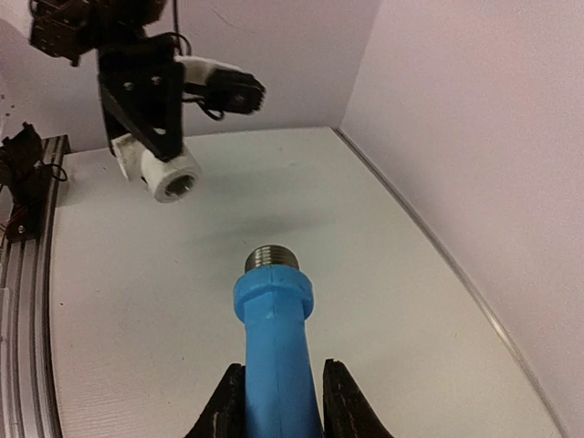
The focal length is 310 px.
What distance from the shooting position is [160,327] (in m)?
0.39

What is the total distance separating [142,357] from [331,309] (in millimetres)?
280

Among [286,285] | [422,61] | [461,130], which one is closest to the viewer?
[286,285]

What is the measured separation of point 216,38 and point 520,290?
797 millimetres

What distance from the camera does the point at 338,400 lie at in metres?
0.07

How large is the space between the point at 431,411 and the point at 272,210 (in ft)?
1.44

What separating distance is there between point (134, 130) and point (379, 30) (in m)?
0.74

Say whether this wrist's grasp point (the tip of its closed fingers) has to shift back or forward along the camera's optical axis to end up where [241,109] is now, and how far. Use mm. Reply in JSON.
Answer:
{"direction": "forward", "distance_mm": 184}

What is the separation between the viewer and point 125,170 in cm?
19.8

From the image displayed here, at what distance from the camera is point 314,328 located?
1.425 feet

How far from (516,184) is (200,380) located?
596 mm

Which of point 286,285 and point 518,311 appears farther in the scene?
point 518,311

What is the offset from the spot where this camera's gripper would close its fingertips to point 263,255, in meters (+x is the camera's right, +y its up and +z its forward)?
(-0.010, 0.039, 0.011)

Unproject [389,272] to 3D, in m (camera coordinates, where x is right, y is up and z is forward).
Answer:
(0.185, -0.095, 0.536)

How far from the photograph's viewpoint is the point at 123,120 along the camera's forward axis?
18.7cm

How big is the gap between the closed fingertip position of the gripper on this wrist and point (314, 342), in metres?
0.35

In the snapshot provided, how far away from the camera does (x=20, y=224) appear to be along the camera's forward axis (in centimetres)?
40.9

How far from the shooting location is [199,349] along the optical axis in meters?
0.38

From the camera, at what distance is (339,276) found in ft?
1.67

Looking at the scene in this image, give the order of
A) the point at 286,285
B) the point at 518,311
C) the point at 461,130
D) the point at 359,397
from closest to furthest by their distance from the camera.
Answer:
the point at 359,397 < the point at 286,285 < the point at 518,311 < the point at 461,130

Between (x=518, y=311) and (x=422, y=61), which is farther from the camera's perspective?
(x=422, y=61)

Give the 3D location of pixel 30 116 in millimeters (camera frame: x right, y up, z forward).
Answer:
(-562, 227, 510)

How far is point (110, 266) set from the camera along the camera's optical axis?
0.43 metres

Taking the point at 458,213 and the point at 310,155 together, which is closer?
the point at 458,213

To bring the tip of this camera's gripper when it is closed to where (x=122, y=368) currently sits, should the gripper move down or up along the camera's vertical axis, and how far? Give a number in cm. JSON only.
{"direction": "down", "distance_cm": 13.8}

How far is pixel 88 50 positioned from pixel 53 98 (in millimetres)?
410

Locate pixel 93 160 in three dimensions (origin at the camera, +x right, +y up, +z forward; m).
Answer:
(-0.418, 0.129, 0.590)
